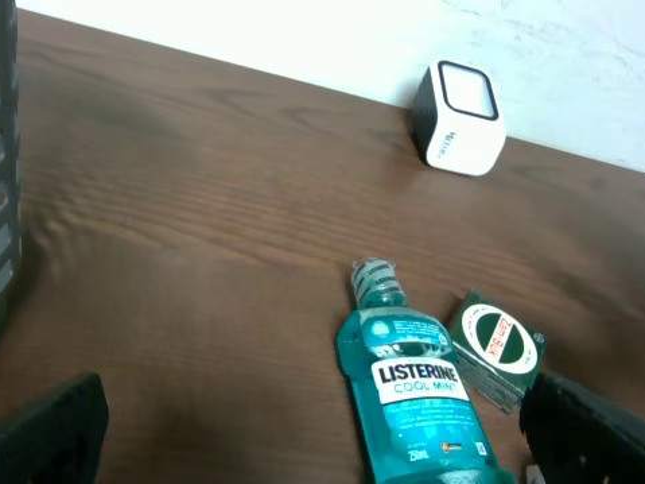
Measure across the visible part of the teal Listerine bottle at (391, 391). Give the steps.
Actual size ≈ 6.4 cm
Edges: (355, 407), (455, 364)
Size in pixels = √((455 − 355)² + (407 − 364)²) = 109 px
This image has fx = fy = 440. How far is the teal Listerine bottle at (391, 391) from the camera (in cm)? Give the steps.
Distance = focal length × actual size ÷ size in pixels = 440 × 6.4 ÷ 109 = 25.8 cm
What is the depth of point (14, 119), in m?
0.169
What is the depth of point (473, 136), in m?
0.481
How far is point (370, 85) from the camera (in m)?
0.590
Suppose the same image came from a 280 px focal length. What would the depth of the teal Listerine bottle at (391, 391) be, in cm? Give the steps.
Distance = focal length × actual size ÷ size in pixels = 280 × 6.4 ÷ 109 = 16.4 cm
